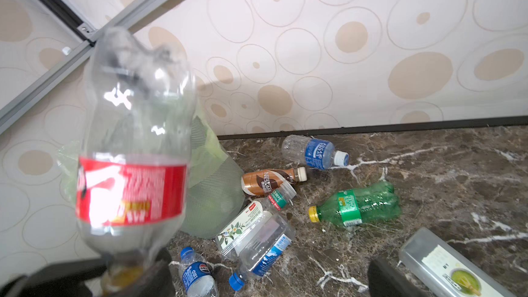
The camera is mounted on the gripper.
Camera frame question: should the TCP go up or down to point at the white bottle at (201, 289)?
Down.
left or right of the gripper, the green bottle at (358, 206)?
Right.
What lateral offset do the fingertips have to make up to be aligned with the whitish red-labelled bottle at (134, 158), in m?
0.070 m left.
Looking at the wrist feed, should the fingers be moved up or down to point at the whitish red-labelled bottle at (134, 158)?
Up.
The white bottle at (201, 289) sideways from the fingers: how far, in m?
0.135 m left.
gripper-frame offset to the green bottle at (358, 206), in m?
0.161 m right, 0.153 m down, 0.222 m forward.
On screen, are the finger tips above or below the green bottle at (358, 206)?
Below.
